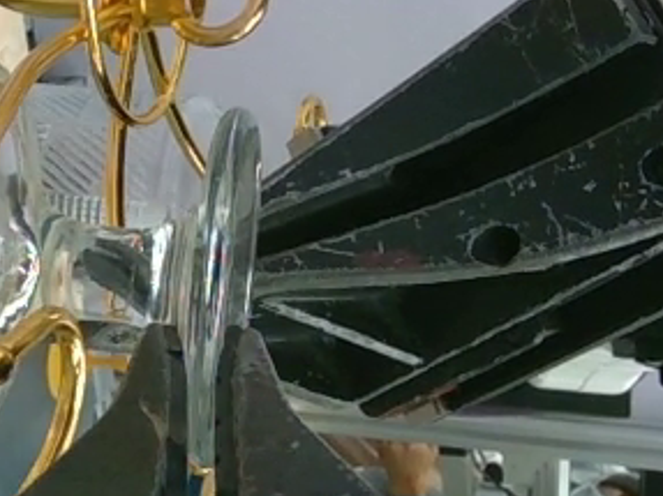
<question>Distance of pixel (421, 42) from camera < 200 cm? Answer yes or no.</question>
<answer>Yes.</answer>
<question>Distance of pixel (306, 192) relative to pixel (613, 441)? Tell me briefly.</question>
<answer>It comes to 68.7 cm.</answer>
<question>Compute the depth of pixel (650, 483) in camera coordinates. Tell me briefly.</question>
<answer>Roughly 93.5 cm from the viewpoint.</answer>
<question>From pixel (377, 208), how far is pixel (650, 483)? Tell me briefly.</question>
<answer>I'd say 81.0 cm.</answer>
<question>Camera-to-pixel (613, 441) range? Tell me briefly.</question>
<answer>The camera is 82.8 cm from pixel (613, 441).</answer>
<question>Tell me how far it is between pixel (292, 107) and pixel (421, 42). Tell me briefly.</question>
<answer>My estimate is 11.8 cm.</answer>
